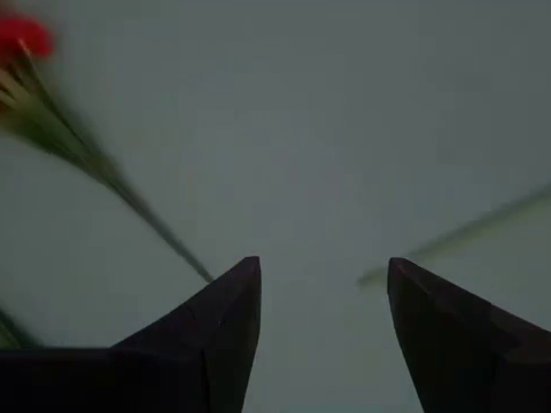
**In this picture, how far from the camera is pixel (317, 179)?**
Approx. 257 mm.

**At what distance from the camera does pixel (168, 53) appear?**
Approx. 273 mm.

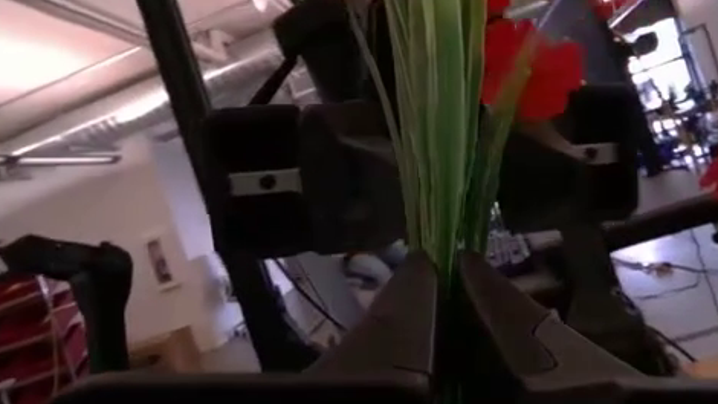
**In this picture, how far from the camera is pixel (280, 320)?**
Approx. 566 mm.

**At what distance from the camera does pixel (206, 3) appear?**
Approx. 3893 mm.

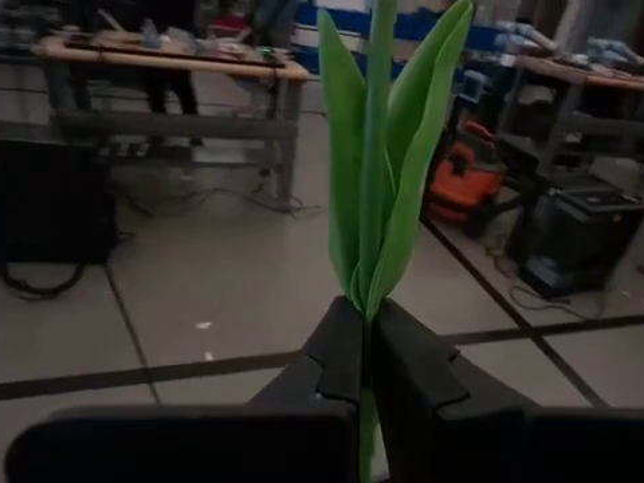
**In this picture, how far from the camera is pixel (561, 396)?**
Approx. 1710 mm.

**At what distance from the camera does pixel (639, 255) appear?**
Approx. 2865 mm.

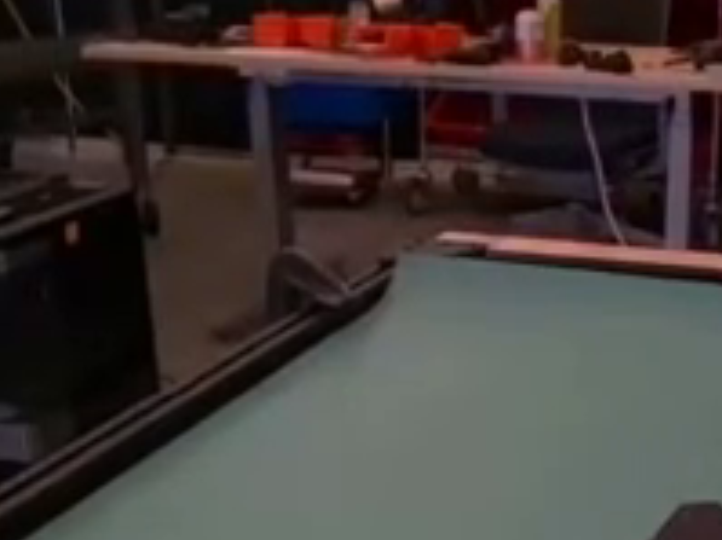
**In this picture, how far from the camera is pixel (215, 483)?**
Approx. 557 mm.

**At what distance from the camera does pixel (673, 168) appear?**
Approx. 2952 mm.

